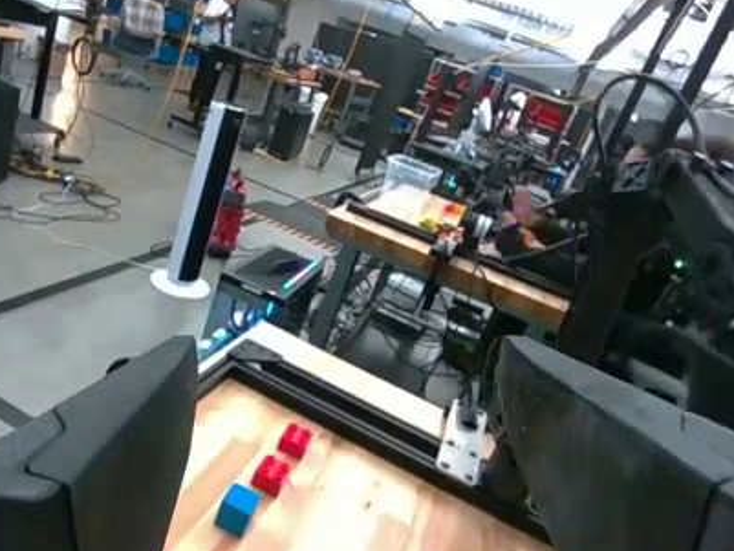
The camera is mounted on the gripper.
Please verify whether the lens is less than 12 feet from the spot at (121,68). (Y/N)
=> N
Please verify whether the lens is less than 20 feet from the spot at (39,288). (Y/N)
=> Y
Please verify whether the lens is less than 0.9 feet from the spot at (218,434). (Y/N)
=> N
